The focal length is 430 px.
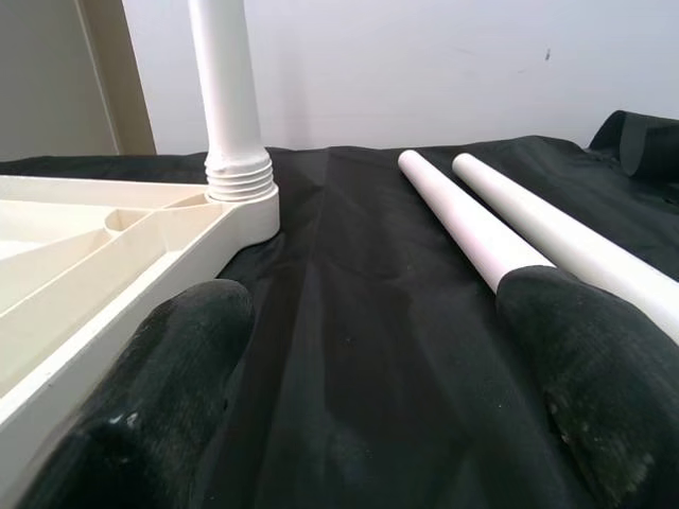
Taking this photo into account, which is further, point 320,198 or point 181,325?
point 320,198

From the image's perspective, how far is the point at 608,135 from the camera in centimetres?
50.4

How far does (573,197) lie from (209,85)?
1.076 feet

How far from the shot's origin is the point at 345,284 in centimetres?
25.6

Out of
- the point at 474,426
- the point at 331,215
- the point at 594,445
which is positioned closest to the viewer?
the point at 594,445

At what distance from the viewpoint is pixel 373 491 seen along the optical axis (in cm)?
13.3

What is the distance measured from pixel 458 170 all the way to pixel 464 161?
10mm

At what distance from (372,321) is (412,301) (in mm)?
31

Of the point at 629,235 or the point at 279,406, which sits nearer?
the point at 279,406

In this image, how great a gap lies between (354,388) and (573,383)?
11.3 cm

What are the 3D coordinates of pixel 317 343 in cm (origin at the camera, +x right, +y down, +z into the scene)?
(-1.0, 4.5, 20.3)

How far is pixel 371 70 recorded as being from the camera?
1.818 ft

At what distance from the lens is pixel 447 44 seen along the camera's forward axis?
547 mm

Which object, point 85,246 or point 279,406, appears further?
point 85,246

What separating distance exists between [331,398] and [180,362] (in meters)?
0.111

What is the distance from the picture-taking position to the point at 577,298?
3.09 inches

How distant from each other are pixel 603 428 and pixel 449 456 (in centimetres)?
8.8

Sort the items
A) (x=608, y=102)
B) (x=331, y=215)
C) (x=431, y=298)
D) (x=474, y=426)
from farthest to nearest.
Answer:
(x=608, y=102) > (x=331, y=215) > (x=431, y=298) > (x=474, y=426)

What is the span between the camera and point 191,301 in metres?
0.083

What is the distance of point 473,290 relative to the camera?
0.250 meters

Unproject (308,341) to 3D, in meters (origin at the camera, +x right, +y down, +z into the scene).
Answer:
(-0.015, 0.044, 0.204)

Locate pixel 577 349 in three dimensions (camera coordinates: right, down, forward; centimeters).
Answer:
(4.0, 1.7, 7.2)

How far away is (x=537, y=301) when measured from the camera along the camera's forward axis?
85mm
